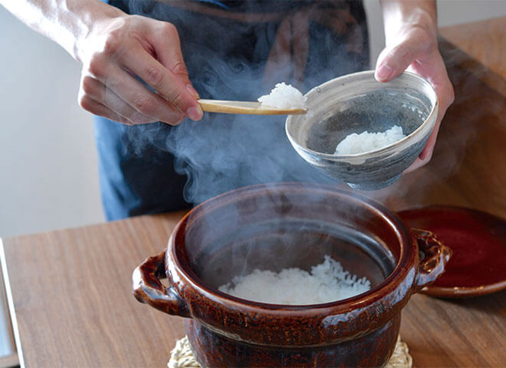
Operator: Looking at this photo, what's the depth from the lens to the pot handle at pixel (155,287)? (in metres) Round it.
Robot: 0.72
